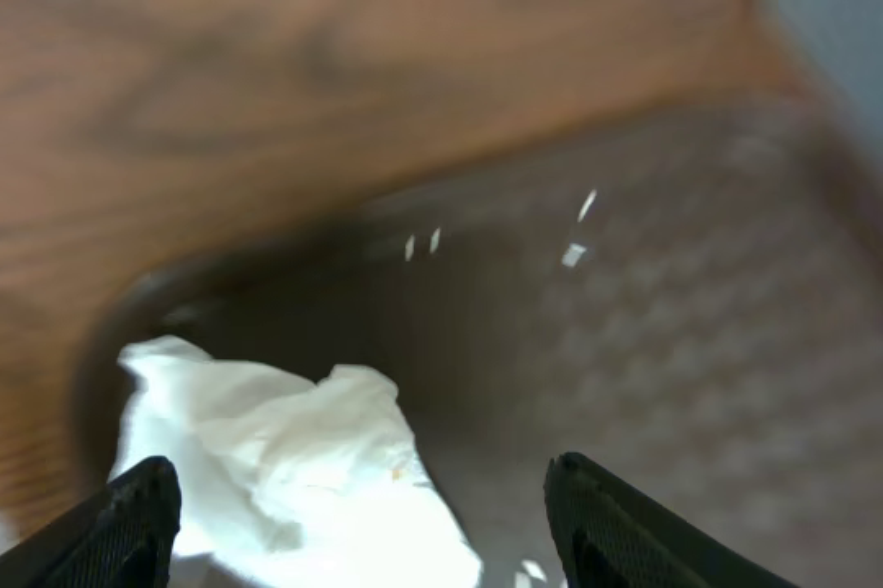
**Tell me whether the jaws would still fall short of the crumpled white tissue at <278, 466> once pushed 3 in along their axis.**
no

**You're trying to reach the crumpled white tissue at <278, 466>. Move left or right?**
Left.

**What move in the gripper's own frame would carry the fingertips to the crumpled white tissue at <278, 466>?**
0.9 in to the left, 1.3 in down, 1.5 in forward.

